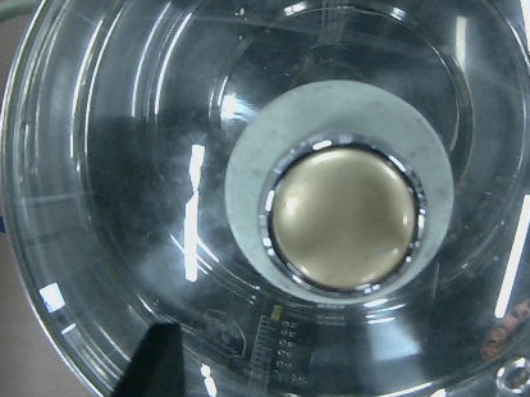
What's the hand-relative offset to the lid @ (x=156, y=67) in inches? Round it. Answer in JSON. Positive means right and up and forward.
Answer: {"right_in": -3, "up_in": 3, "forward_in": 3}
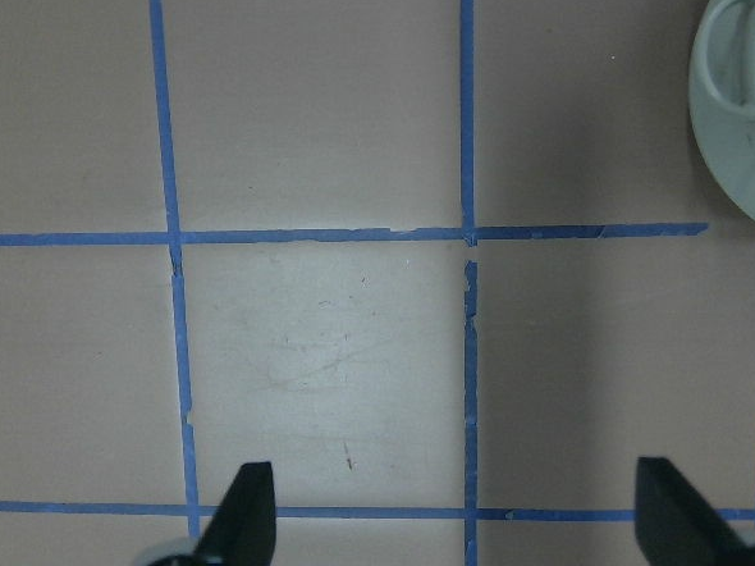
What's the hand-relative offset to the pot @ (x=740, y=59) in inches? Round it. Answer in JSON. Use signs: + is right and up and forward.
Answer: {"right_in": 7, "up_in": 6, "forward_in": 8}
